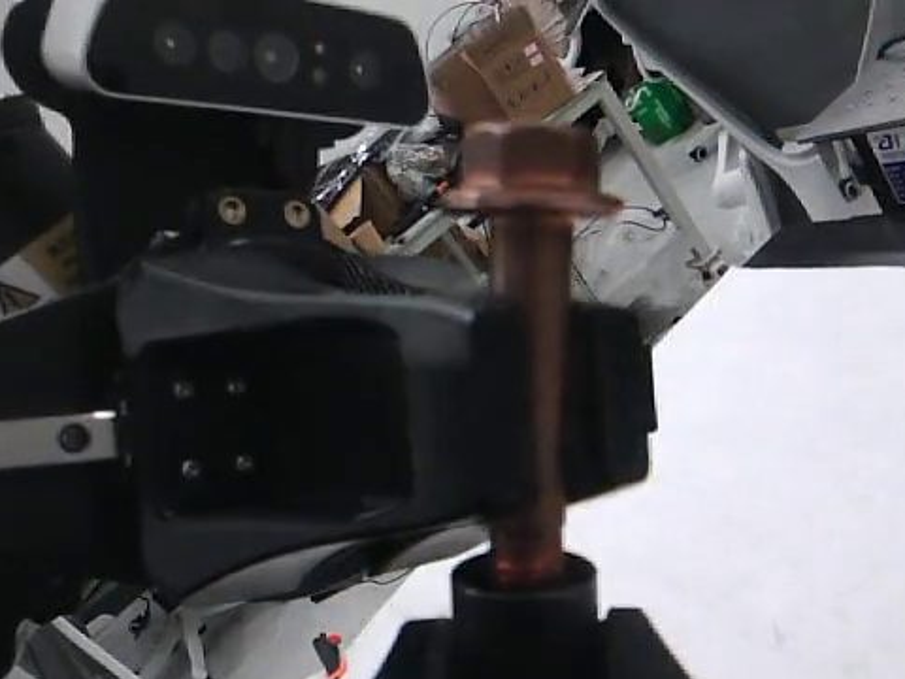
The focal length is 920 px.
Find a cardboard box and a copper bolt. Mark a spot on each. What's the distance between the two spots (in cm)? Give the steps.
Cardboard box: pixel (504, 74), depth ≈ 236.3 cm
Copper bolt: pixel (530, 174), depth ≈ 9.5 cm
Difference across the image ≈ 84.0 cm
Depth difference = 236.3 - 9.5 = 226.8 cm
Total distance = √(difference across the image² + depth difference²) = √(84.0² + 226.8²) = 241.9 cm
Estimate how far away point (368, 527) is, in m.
0.122
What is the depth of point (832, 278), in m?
0.702
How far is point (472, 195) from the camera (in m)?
0.097
